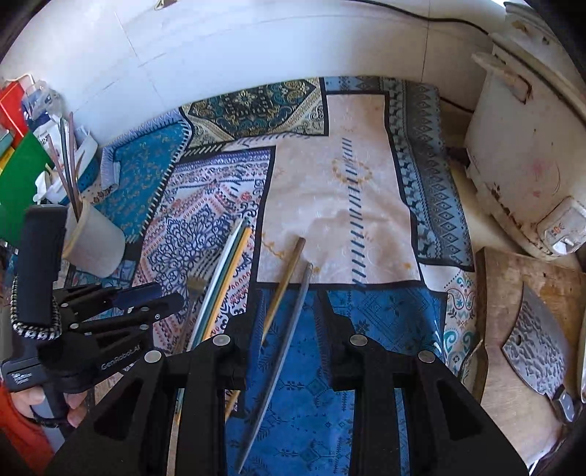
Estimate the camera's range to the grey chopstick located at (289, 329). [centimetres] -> 19.5 centimetres
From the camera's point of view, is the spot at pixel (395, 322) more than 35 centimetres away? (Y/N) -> N
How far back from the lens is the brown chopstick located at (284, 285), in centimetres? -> 21.2 centimetres
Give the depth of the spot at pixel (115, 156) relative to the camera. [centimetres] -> 38.5 centimetres
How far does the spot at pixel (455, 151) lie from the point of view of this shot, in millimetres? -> 223 millimetres
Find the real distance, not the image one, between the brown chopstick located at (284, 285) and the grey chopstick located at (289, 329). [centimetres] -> 4.2 centimetres
